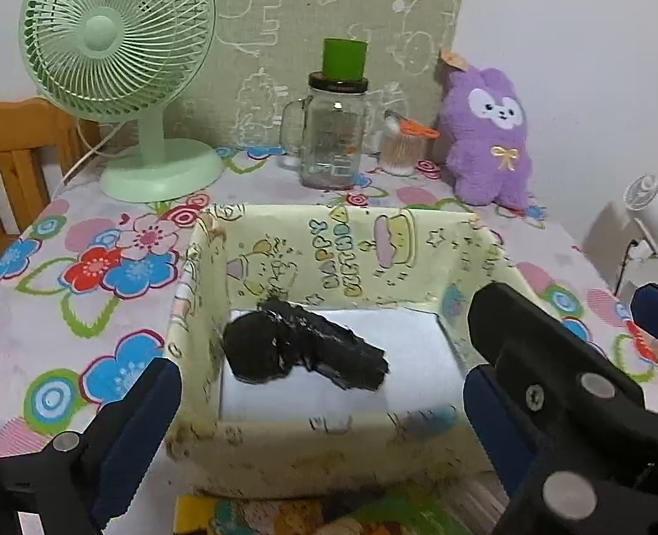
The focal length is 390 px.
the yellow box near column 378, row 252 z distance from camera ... 0.267 meters
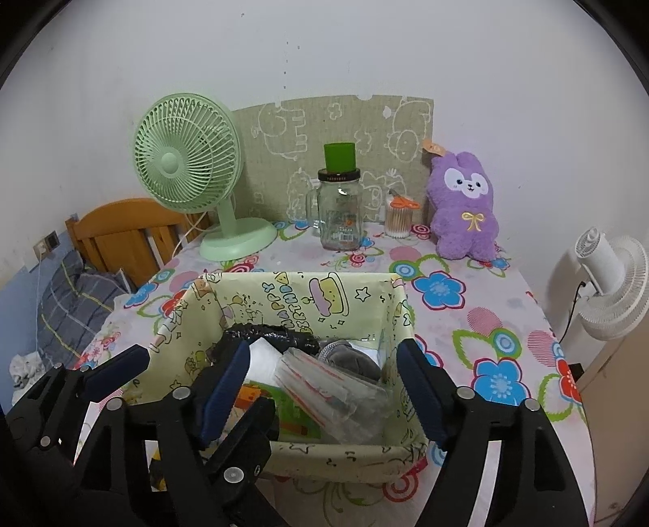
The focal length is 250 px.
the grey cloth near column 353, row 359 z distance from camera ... 0.190 meters
